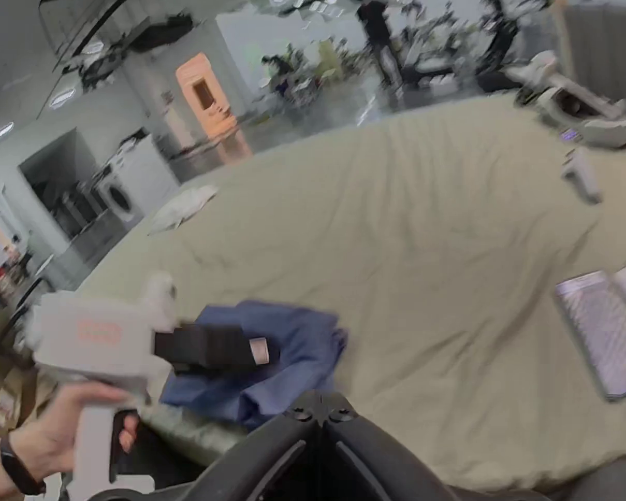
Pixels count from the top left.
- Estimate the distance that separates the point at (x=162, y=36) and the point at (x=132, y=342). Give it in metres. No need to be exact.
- Estimated: 8.12 meters.
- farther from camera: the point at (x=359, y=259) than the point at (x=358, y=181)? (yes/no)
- No
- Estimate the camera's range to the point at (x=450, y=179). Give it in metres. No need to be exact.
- Close to 0.52 meters.
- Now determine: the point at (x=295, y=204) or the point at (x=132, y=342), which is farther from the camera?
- The point at (x=295, y=204), I'd say.
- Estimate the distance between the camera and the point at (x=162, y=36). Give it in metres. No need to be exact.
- 5.30 meters, roughly.
